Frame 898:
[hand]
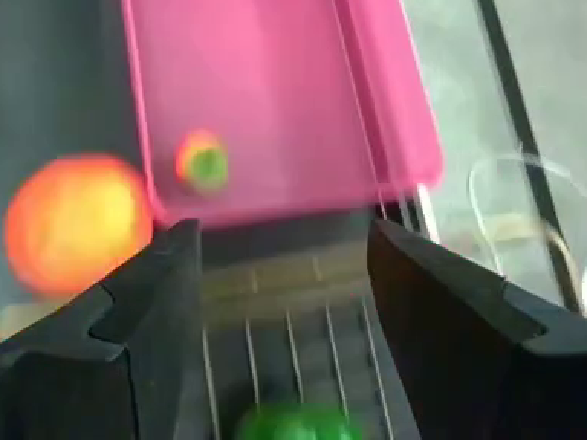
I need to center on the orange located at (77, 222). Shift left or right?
Left, no doubt.
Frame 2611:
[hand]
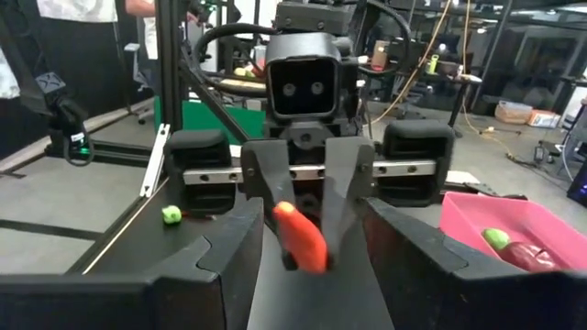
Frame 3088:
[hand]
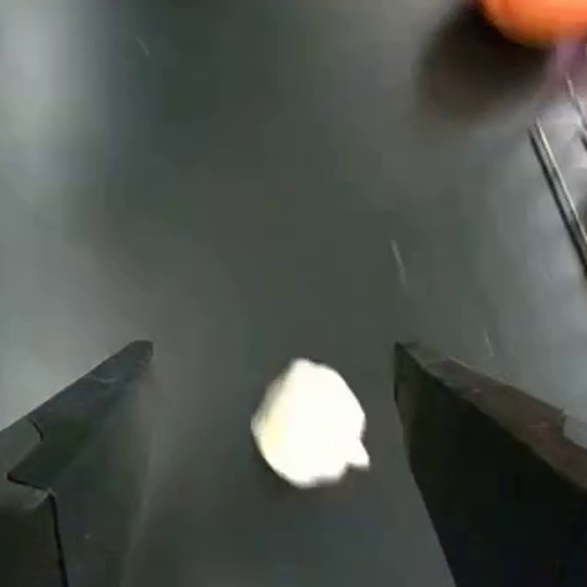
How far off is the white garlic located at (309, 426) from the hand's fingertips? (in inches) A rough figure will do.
Close to 3 inches.
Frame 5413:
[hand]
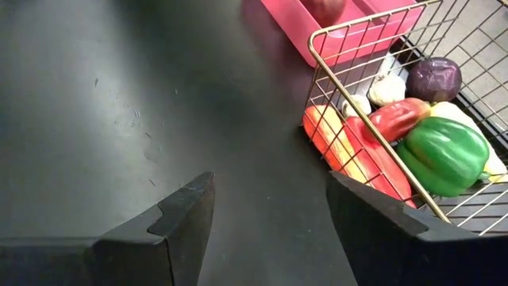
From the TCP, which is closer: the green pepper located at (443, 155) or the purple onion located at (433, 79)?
Closest is the green pepper.
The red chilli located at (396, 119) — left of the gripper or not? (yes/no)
No
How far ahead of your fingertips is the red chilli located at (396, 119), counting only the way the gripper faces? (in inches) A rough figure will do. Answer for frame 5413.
Roughly 8 inches.
